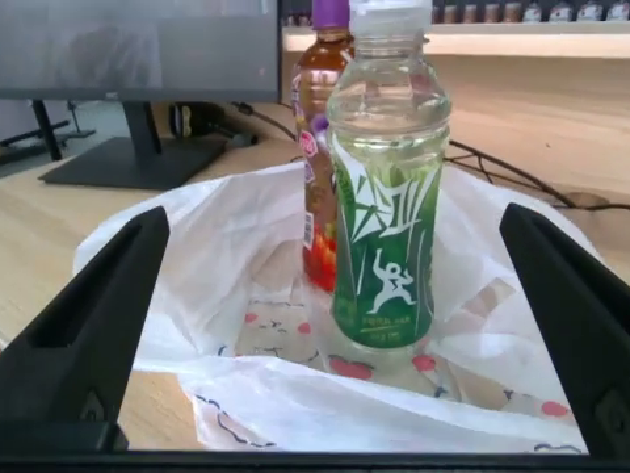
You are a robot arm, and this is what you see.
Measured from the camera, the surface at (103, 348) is 0.080m away.
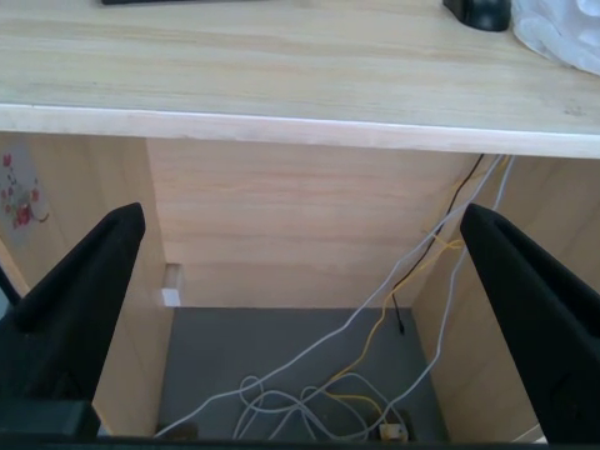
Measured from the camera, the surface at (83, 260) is 0.098m away.
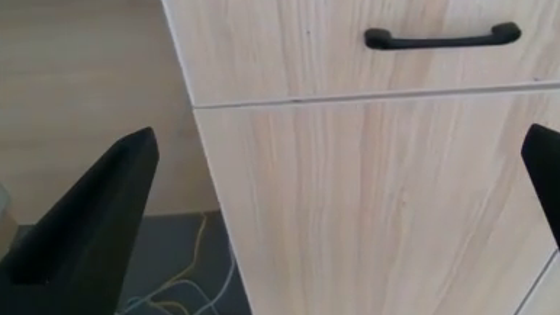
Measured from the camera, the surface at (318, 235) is 0.619m away.
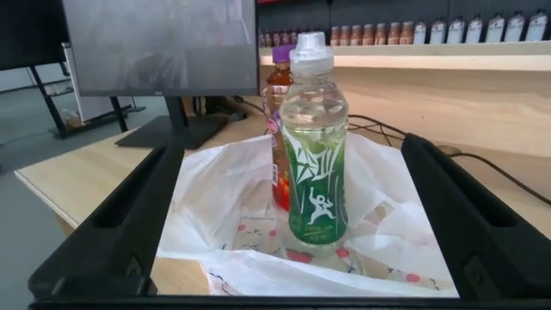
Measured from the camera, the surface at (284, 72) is 0.317m away.
